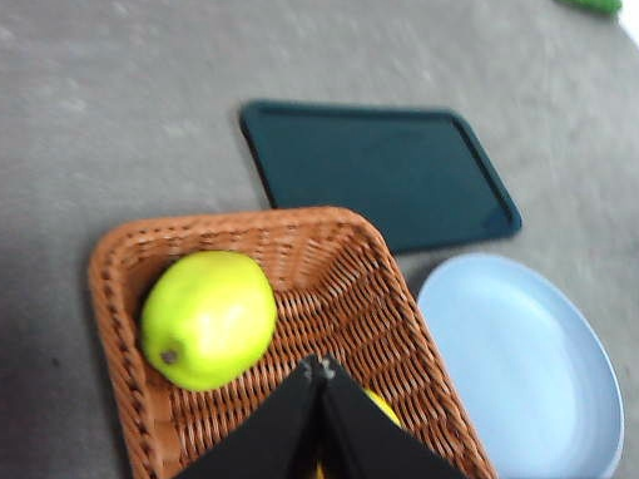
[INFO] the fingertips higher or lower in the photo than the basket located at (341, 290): Lower
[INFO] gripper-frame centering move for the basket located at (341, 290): 1 inch right, 4 inches down
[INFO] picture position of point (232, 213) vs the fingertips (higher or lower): Higher
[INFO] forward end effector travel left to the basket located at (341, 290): 10 inches
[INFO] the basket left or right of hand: Right
